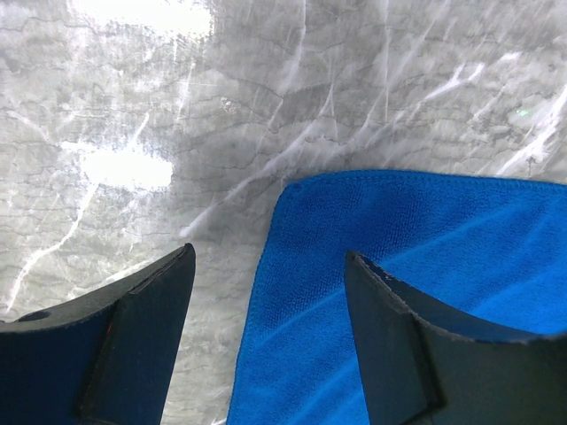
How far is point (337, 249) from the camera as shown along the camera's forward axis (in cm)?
17.9

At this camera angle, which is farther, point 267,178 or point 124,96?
point 267,178

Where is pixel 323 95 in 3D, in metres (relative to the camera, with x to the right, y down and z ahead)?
(0.017, -0.050, 0.145)

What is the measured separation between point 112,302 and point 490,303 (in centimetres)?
20.7

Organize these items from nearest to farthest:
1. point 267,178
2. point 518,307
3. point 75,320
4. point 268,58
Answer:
point 75,320, point 268,58, point 267,178, point 518,307

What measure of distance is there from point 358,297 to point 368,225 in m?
0.06

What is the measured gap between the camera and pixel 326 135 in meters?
0.15

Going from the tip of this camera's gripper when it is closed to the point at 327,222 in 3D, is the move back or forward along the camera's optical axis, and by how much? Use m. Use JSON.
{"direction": "forward", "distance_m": 0.023}

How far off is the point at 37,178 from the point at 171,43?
3.27 inches

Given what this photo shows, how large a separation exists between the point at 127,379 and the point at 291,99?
0.12 meters

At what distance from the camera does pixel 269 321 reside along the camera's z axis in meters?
0.20

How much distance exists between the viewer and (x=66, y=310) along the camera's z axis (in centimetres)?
8.0

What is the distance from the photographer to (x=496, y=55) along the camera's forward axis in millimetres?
144

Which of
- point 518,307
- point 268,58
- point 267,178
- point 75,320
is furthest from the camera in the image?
point 518,307

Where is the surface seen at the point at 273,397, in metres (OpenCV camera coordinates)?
(-0.006, 0.120, 0.226)

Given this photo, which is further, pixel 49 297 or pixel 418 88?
pixel 49 297

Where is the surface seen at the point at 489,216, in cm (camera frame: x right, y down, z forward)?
(10.7, 0.1, 17.7)

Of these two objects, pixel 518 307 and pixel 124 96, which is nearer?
pixel 124 96

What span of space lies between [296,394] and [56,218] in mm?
176

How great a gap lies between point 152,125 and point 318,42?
0.247ft

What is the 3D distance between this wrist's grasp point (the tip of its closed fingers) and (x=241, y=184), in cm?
3.5

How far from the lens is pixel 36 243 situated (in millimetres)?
163

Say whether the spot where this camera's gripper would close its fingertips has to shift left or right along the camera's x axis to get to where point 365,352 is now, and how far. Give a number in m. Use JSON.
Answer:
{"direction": "right", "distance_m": 0.033}

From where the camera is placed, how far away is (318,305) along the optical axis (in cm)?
19.4

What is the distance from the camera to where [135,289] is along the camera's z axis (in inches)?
3.76

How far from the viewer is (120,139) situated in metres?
0.14

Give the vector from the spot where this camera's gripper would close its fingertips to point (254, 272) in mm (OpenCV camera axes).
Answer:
(-8, 12, 32)
